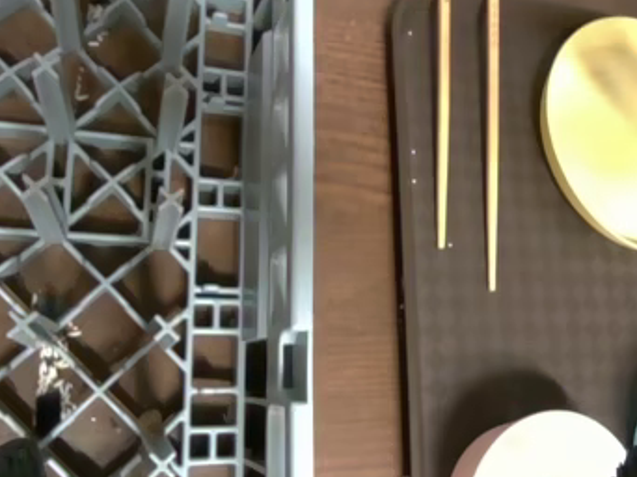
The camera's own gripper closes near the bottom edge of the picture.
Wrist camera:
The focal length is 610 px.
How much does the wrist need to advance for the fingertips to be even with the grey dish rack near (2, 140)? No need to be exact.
Approximately 24 centimeters
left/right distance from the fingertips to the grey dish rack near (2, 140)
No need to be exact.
Left by 17 centimeters
